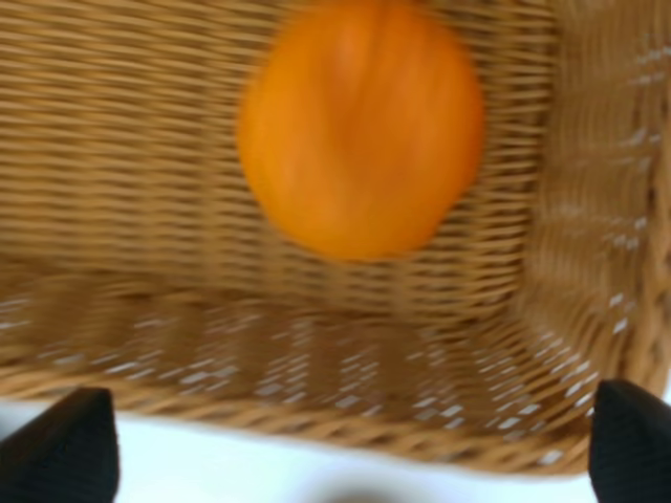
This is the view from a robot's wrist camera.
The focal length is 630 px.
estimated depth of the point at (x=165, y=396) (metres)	0.191
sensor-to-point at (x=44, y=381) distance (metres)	0.192
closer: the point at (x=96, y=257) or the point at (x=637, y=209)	point at (x=637, y=209)
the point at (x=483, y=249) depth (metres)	0.238
